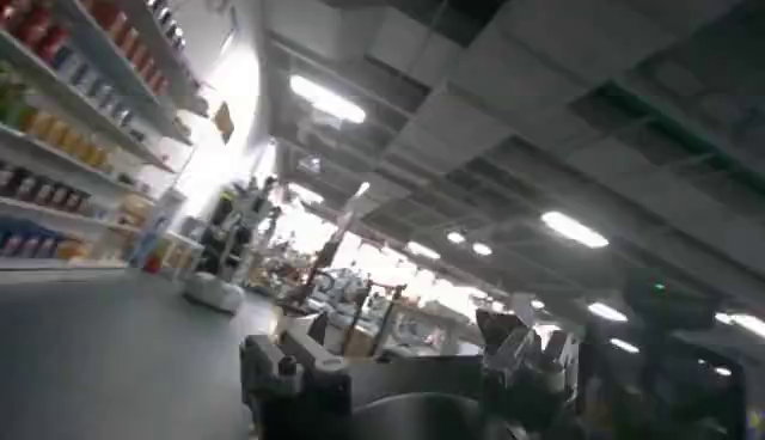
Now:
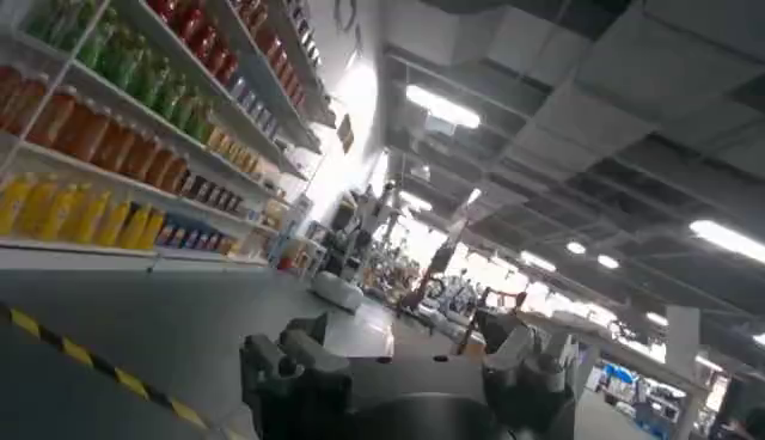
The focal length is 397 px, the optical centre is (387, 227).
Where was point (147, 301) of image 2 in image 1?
out of view
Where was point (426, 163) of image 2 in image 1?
[314, 155]
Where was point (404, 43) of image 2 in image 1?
[286, 31]
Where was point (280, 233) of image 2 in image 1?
[144, 232]
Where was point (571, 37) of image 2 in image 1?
[445, 43]
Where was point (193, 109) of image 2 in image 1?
[1, 88]
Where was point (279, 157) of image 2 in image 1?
[135, 147]
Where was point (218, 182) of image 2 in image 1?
[51, 176]
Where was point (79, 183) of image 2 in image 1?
out of view
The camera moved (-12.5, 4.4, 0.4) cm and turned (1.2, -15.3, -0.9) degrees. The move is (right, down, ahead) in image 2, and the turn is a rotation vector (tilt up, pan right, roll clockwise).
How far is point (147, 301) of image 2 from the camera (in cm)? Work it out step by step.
In image 1: out of view, so can't triangulate
Estimated depth ≈ 180.2 cm
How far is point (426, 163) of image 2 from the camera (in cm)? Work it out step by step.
In image 1: (314, 155)
Lens distortion: small
Corrected for the turn = (314, 155) rotated by (-1.2, 15.3, 0.9) degrees = (422, 164)
Parallax in x = 422 - 426 = -4 px, too small to triangulate
Estimated depth ≈ 965.3 cm
